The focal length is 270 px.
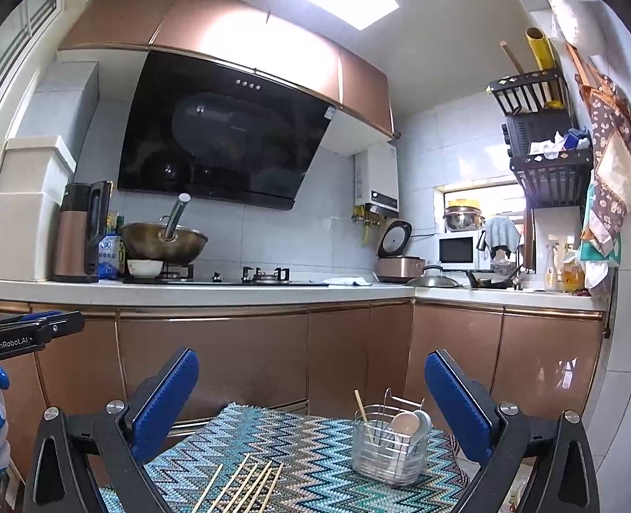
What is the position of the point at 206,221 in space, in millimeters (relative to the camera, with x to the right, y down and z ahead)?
(-516, -169, 1185)

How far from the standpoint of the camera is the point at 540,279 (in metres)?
1.08

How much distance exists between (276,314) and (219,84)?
882 millimetres

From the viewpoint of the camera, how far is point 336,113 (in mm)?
1195

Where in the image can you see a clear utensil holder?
[387,450]

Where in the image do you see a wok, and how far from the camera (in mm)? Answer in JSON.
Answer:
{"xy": [163, 242], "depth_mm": 704}

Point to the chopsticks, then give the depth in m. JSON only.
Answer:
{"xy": [241, 493], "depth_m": 0.310}

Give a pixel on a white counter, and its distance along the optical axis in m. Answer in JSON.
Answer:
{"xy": [221, 290], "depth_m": 0.653}

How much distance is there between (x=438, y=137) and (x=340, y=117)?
0.92 metres

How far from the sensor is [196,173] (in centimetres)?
104.1

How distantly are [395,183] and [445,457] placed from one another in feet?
5.69

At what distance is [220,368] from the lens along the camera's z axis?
64.3 centimetres

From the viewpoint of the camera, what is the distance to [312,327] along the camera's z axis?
0.83 metres

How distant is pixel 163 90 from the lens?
0.73 metres

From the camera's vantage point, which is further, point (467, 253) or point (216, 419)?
point (467, 253)

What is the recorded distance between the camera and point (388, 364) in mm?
1078

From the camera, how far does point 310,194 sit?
155.4cm

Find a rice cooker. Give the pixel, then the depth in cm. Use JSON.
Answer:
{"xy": [397, 264], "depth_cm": 160.5}

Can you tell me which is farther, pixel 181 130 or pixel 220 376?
pixel 181 130

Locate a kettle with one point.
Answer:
(77, 233)

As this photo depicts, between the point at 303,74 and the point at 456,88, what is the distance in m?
1.19

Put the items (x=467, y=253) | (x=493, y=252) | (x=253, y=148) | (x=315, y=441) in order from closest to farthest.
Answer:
(x=315, y=441)
(x=253, y=148)
(x=493, y=252)
(x=467, y=253)

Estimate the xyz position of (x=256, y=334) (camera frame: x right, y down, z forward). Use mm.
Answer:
(-165, 218, 714)
